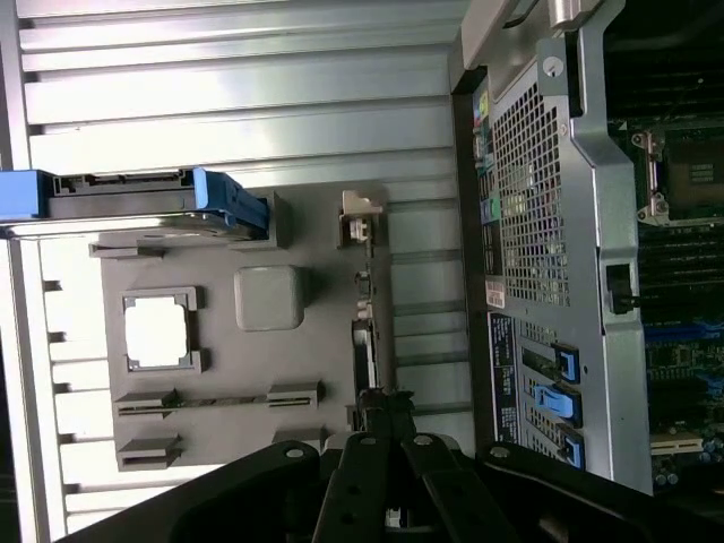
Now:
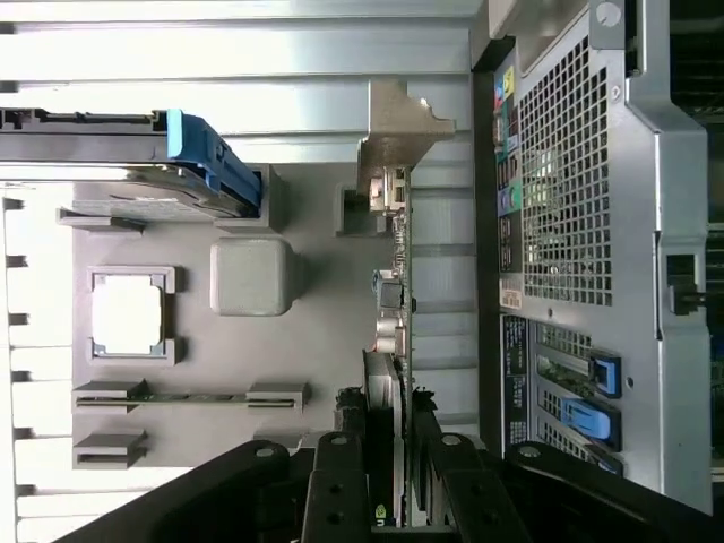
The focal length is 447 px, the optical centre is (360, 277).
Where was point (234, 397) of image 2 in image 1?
[256, 399]
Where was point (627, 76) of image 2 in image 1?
[571, 117]
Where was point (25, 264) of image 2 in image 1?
[59, 287]
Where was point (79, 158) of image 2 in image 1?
[122, 213]
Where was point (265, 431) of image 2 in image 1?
[285, 428]
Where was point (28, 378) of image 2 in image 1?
[69, 389]
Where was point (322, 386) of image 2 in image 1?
[334, 383]
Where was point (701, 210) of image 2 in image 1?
[633, 229]
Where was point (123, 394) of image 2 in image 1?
[158, 402]
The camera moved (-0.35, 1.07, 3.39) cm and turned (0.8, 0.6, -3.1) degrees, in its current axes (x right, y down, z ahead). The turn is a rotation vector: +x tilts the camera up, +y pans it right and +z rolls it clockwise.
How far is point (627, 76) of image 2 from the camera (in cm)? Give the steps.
In image 1: (571, 117)
Lens distortion: small
Without the rotation = (571, 117) rotated by (-0.8, -0.6, 3.1) degrees = (572, 136)
Parallax in y = 136 − 76 = 60 px
Pixels from centre = 136 − 277 = -141 px
Depth = (focal length × move down − pixels from centre × move ahead) / parallax = (447 × 1.07 − (-141) × 3.39) / 60 = (478.29 − (-477.99)) / 60 = 956.28 / 60 = 15.9 cm
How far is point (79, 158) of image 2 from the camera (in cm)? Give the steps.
In image 1: (122, 213)
Lens distortion: small
Without the rotation = (122, 213) rotated by (-0.8, -0.6, 3.1) degrees = (120, 206)
Parallax in y = 206 − 158 = 48 px
Pixels from centre = 206 − 277 = -71 px
Depth = (focal length × move down − pixels from centre × move ahead) / parallax = (447 × 1.07 − (-71) × 3.39) / 48 = (478.29 − (-240.69)) / 48 = 718.98 / 48 = 15.0 cm
